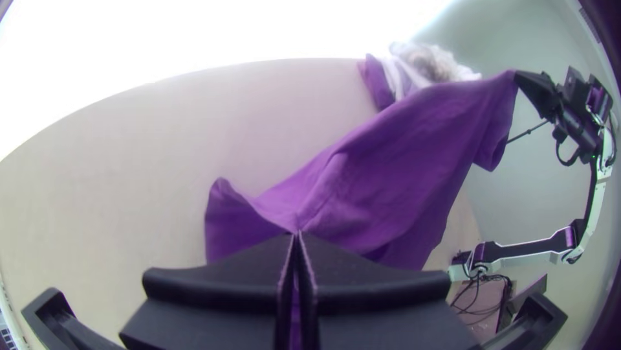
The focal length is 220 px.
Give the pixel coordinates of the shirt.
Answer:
(387, 181)

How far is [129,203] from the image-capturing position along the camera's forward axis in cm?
24.2

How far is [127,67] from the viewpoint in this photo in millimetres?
293

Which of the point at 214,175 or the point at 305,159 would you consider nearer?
the point at 214,175

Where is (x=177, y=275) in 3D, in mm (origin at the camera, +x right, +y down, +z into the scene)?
(-28, 22, 44)

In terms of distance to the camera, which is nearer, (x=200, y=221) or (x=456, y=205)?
(x=200, y=221)

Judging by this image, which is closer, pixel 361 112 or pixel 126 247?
pixel 126 247

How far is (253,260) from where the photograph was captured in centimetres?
6.6

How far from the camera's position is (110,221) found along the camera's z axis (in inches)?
8.76

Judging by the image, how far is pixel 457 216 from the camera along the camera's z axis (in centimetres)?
55.1

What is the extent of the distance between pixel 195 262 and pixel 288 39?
0.525 m

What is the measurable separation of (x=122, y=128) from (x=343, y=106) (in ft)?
1.426

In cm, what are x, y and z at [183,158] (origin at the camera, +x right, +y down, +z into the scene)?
(-16.2, -3.1, 29.6)

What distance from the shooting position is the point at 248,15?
483mm

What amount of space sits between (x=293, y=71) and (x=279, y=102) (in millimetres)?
104

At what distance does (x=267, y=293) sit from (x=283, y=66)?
48.1cm

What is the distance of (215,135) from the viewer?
12.90 inches

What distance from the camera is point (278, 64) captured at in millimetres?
434
